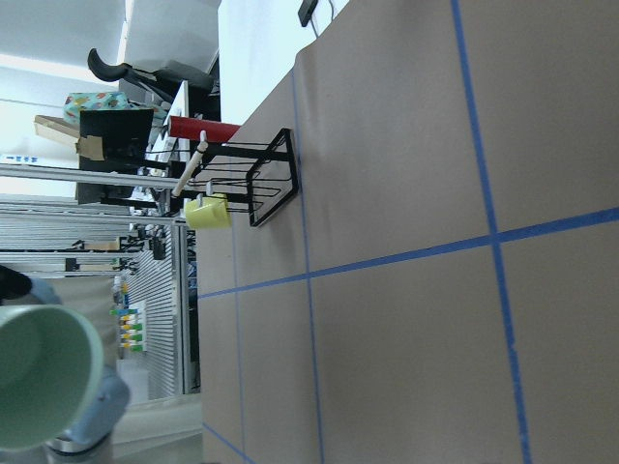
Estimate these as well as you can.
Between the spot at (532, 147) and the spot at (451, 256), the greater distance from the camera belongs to the spot at (451, 256).
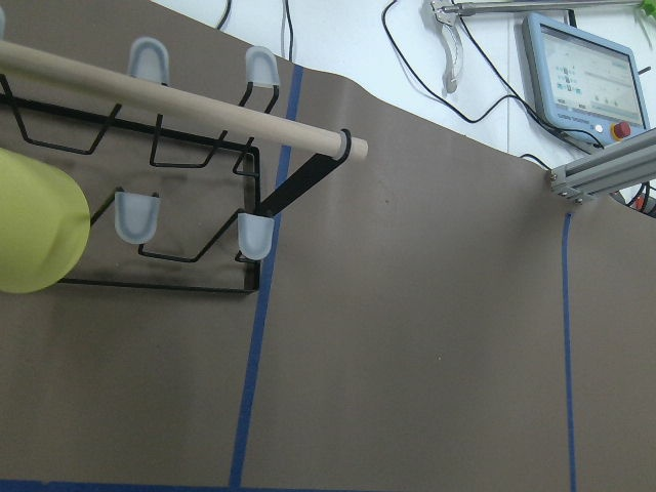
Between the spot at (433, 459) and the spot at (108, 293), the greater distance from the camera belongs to the spot at (433, 459).
